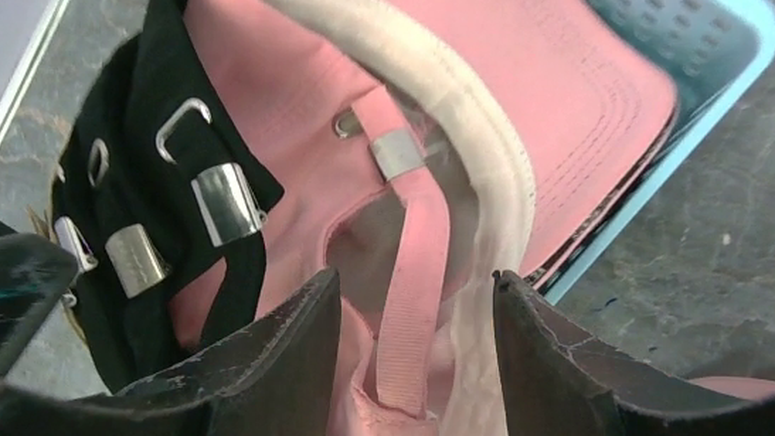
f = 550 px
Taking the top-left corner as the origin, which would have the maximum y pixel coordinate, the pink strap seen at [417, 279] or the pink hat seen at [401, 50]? the pink strap
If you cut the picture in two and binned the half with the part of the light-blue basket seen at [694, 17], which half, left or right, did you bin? right
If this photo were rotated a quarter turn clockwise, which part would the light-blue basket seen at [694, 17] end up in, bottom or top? bottom
